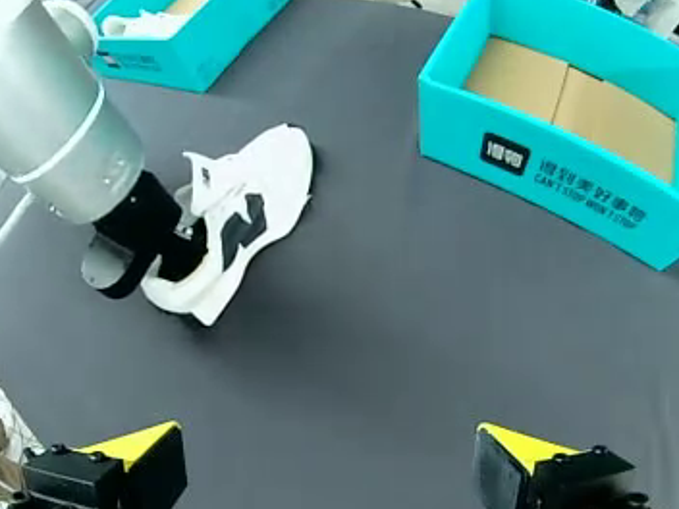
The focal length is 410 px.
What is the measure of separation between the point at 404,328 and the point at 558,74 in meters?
0.477

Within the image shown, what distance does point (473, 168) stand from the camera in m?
0.487

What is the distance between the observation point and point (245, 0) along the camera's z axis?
63.1 cm

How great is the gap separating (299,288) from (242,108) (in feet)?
1.087

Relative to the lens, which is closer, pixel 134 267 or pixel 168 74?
pixel 134 267

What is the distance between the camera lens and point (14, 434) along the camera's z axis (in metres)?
1.296

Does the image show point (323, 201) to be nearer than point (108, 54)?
Yes

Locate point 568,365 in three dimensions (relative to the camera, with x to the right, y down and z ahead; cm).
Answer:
(26.1, 12.1, 39.6)

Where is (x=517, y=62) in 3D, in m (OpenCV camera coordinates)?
(0.286, -0.313, 0.557)

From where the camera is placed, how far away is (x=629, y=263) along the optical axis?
421mm

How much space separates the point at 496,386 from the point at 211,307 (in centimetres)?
34.1

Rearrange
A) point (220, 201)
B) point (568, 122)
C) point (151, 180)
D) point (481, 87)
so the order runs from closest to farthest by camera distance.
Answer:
point (151, 180), point (220, 201), point (568, 122), point (481, 87)

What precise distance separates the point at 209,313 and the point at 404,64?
1.564 ft

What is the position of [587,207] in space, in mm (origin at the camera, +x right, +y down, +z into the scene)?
(291, -60, 412)

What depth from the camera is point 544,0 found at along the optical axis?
46.5cm

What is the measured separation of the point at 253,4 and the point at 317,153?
0.370 meters

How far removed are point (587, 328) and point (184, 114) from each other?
69.6 centimetres

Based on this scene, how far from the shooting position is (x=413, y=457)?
39.2cm

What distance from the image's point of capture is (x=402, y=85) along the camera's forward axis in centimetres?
58.0

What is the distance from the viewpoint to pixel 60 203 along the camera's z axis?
0.849ft

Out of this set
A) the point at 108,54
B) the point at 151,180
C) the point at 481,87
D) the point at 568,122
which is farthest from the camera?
the point at 108,54

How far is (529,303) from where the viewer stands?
0.430 meters

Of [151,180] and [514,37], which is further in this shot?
[514,37]
